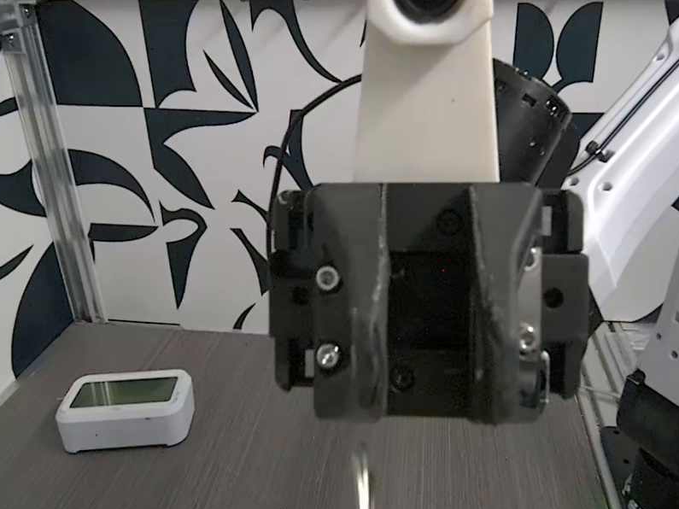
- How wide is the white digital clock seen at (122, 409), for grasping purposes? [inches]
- 3 inches.
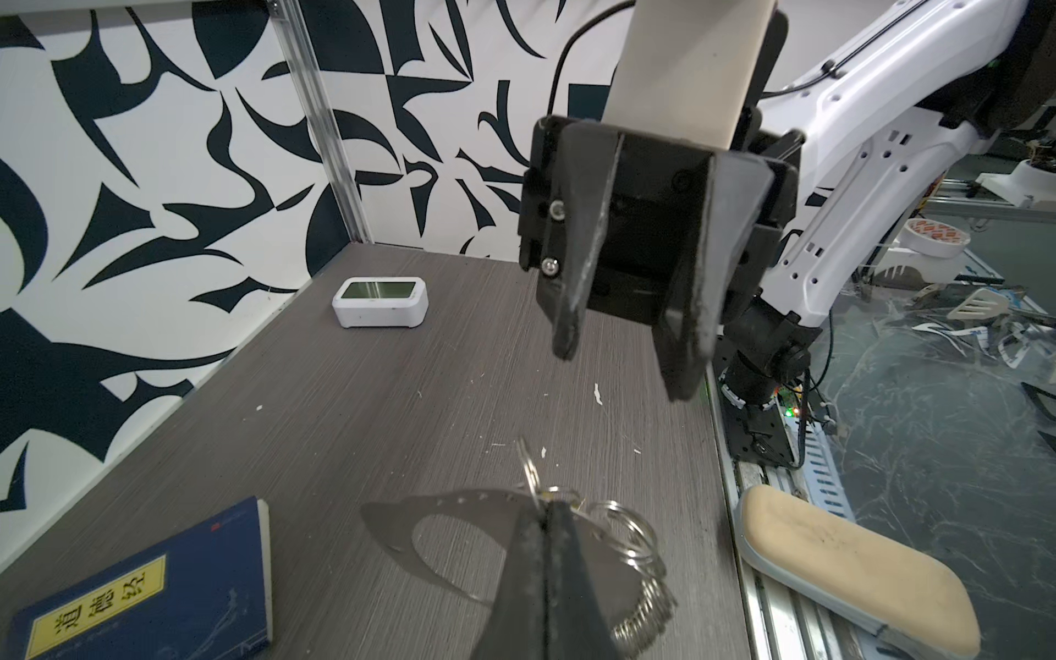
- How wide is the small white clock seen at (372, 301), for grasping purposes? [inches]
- 3 inches.
